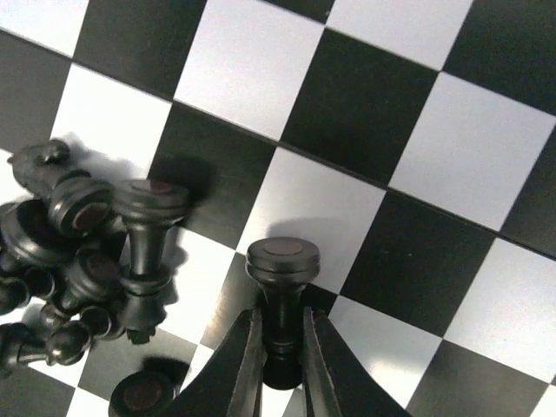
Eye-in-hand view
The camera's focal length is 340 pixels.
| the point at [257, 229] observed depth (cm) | 9.6 |
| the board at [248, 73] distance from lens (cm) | 9.0 |
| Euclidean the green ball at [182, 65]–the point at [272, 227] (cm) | can't see any green ball |
